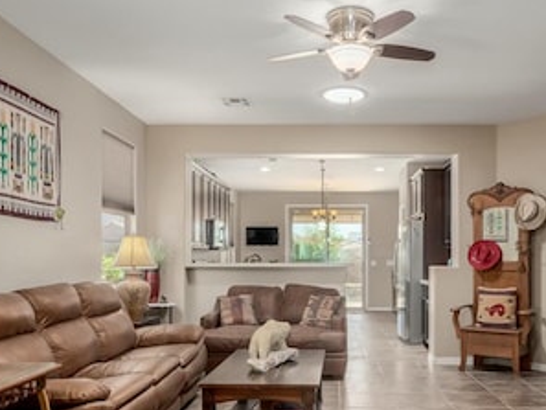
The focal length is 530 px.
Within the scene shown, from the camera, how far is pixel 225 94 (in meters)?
5.01

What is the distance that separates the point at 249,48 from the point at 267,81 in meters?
0.72

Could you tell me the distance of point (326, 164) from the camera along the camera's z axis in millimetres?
8411

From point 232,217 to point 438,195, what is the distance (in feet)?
16.3

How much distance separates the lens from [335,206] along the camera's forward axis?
11340 millimetres

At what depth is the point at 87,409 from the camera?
2571 millimetres

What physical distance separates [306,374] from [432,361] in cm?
289

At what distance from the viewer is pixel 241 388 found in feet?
10.1

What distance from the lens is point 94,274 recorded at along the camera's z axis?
189 inches

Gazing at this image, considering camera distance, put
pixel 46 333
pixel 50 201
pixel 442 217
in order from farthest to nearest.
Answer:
pixel 442 217 → pixel 50 201 → pixel 46 333

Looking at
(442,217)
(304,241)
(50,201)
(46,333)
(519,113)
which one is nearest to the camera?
(46,333)

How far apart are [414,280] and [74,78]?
4.86 metres

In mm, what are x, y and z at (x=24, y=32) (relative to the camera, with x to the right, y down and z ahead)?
(-1603, -1111, 3810)

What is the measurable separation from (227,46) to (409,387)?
3320 millimetres

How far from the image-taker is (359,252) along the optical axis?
447 inches

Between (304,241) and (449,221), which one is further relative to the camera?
(304,241)

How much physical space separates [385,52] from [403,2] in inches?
11.5

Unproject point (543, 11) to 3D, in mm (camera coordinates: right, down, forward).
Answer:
(1632, -1150, 3175)

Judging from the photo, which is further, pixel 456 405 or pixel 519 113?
pixel 519 113

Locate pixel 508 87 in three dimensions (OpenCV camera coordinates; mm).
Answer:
(2074, -1020, 4600)

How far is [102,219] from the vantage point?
507 centimetres

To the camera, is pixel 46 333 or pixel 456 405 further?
pixel 456 405

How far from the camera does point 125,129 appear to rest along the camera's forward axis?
5622 mm
